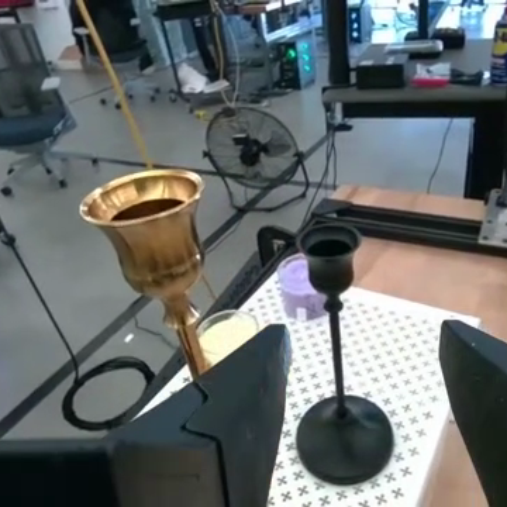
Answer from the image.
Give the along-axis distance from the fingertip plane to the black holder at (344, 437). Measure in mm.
150 mm.

